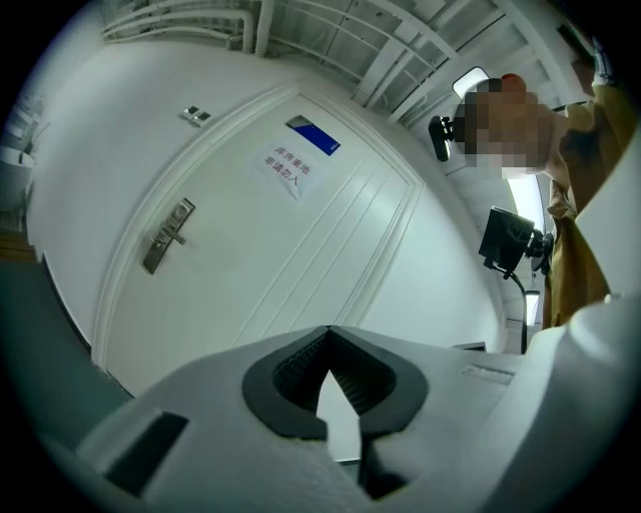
### Using depth, how far is the point at (264, 296) from the point at (230, 148)?
66.7 centimetres

### Along the viewing direction, how far away is the white door seen at (301, 262)?
60.7 centimetres

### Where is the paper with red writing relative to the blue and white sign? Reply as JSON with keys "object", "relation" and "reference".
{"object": "paper with red writing", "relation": "next to", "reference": "blue and white sign"}

### how far between the point at (451, 271) and the white door seen at (301, 262)
112.1 centimetres

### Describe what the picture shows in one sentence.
A fisheye view past a gripper's dark jaws shows a closed white door with signs on it, and a person with a blurred face at the right near some dark camera-like devices.

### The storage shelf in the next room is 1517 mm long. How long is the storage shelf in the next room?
1517 mm

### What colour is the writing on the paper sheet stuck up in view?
The writing is red.

### Could you work out the distance between the point at (229, 306) and the point at (440, 320)?
124.3 centimetres

